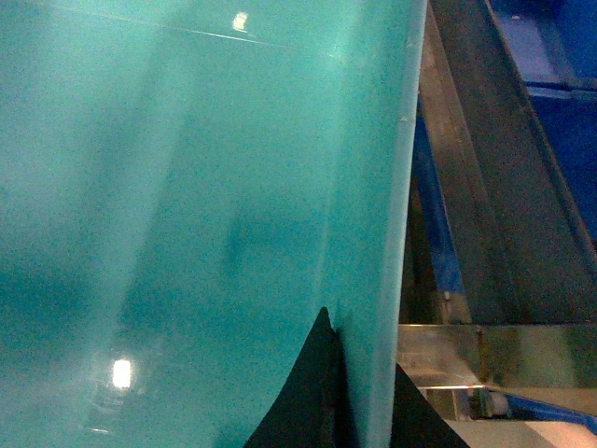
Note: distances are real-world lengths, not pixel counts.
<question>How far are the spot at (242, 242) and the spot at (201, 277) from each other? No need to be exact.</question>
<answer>About 2 cm apart.</answer>
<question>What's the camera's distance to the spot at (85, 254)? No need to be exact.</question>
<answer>Somewhere near 16 cm.</answer>
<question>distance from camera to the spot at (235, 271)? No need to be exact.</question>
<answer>Approximately 16 cm.</answer>
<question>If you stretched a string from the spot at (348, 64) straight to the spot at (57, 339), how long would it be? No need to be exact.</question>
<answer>Around 17 cm, point to point.</answer>
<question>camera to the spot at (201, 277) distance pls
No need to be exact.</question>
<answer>It's 16 cm away.</answer>
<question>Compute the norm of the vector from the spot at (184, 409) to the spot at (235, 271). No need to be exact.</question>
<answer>That's roughly 6 cm.</answer>
